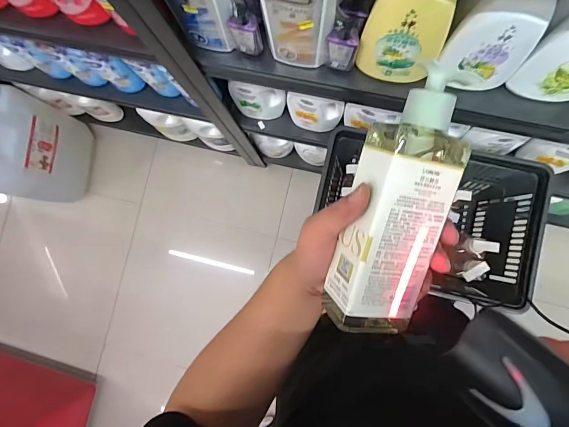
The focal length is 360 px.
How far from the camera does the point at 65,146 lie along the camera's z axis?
140.2 cm

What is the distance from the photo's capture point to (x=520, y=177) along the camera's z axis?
0.861 meters

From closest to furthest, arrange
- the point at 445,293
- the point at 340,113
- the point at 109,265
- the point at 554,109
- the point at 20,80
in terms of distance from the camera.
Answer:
1. the point at 554,109
2. the point at 445,293
3. the point at 340,113
4. the point at 20,80
5. the point at 109,265

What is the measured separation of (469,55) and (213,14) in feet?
1.206

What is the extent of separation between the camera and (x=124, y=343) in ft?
5.365

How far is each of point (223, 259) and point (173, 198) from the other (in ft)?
1.407

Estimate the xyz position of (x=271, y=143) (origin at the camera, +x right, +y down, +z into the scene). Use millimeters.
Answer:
(-42, -232, 1174)

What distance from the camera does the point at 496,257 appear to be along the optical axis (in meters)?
0.831

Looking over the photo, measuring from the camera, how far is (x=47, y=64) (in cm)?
98.5

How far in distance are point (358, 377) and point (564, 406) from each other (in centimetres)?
21.0

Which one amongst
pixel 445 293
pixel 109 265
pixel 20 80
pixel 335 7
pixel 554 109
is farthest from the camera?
pixel 109 265

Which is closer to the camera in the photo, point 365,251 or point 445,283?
point 365,251

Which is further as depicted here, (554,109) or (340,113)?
(340,113)

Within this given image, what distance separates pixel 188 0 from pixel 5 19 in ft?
1.706

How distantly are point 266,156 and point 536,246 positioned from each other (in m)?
0.885

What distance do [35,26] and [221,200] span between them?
1090 mm

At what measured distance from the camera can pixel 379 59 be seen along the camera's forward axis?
53.6 centimetres

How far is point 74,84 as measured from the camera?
1.124m

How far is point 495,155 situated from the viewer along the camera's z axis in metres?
0.808

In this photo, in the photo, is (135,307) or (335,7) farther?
(135,307)

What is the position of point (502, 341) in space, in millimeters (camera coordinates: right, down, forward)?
(139, 82, 231)

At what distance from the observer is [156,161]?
1562 millimetres

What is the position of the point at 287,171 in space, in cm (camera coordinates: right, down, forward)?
(1.0, -19.2, 162.5)
